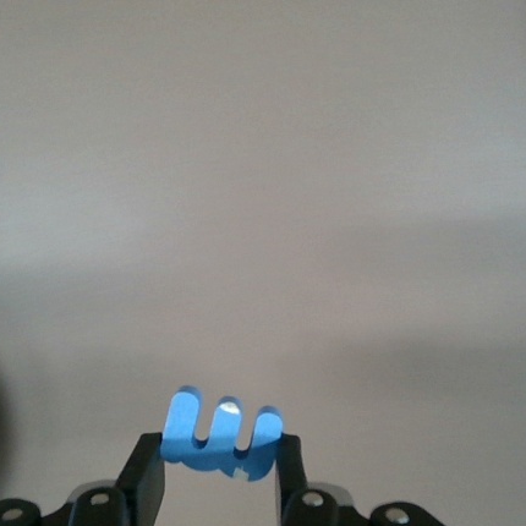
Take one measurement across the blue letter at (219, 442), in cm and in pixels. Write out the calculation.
True size ~ 2.5 cm
Opposite edges: (213, 471), (231, 397)
Size in the image = sqrt((231 - 213)**2 + (471 - 397)**2) = 76 px
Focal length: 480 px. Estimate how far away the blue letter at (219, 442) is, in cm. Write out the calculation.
Distance from the camera = focal length * true size / size in the image = 480 * 2.5 / 76 = 15.8 cm
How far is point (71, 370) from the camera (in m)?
0.31
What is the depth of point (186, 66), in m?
0.27
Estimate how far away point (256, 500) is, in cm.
30.8
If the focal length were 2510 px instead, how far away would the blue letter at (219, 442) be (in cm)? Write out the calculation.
Distance from the camera = focal length * true size / size in the image = 2510 * 2.5 / 76 = 82.6 cm
